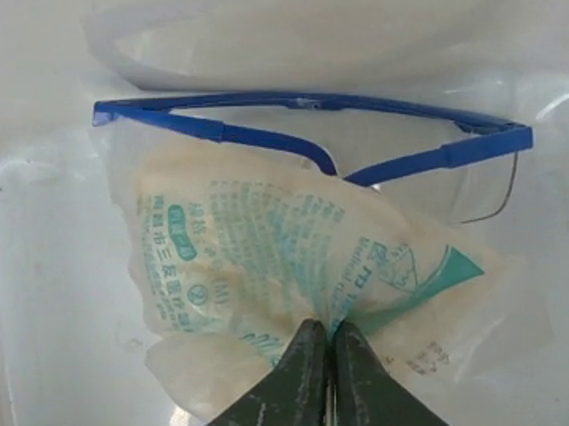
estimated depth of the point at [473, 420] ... 25.0 centimetres
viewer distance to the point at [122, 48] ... 19.1 centimetres
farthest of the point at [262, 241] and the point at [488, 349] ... the point at [488, 349]
